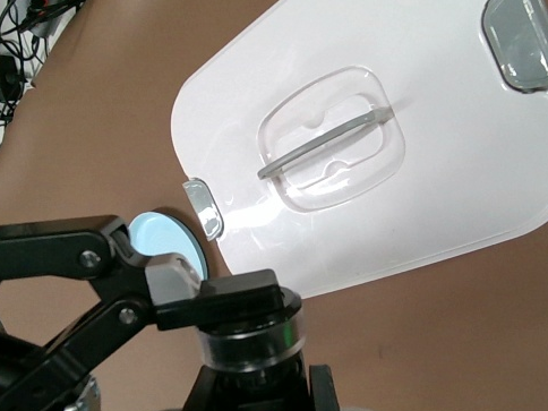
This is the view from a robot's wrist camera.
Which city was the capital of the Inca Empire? Cusco, in what is now Peru, was the capital of the Inca Empire.
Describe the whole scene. A black and silver robot gripper reaches over a brown surface. Beside it is a large white lid with a clear recessed panel, a grey handle and clips at its ends, and a round light blue object sits partly behind the gripper. Some dark cables are bunched in the top left corner.
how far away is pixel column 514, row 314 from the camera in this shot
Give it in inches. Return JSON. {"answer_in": 17.8}
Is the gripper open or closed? It looks open.
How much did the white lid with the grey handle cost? The photo doesn't show what the lid cost, so I can't tell.
